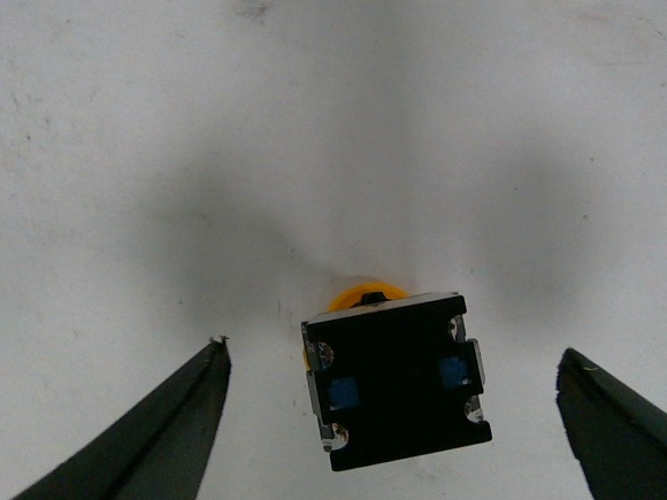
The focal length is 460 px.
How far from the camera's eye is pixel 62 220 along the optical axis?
0.166m

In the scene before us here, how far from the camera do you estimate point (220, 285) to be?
6.46 inches

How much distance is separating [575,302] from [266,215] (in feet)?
0.383

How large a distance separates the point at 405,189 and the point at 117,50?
0.118 meters

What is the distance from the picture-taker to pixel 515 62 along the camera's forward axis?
0.562 ft

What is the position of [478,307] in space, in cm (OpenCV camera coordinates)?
(5.2, 2.1, 16.4)

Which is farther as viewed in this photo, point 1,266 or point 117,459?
point 1,266

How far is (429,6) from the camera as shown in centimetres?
17.3

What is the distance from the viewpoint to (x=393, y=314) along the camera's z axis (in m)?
0.093

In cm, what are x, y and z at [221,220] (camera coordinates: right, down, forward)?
(-4.0, -1.1, 16.6)

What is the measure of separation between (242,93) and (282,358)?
0.097 m

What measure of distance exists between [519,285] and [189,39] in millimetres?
152

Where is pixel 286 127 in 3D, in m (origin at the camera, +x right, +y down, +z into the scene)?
(-0.017, -0.045, 0.169)

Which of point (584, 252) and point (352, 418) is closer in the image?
point (352, 418)

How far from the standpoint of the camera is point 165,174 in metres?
0.167

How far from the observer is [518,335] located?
0.163 metres

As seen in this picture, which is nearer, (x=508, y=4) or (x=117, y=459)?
(x=117, y=459)

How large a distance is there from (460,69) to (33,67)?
15.8cm

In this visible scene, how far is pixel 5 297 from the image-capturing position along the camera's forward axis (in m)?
0.164

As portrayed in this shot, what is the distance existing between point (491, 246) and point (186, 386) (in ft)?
0.396

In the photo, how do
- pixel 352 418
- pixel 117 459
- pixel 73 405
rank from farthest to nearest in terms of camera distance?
pixel 73 405, pixel 352 418, pixel 117 459

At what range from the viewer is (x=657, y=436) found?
72 mm

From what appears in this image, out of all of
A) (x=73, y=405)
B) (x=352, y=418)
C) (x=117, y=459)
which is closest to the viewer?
(x=117, y=459)
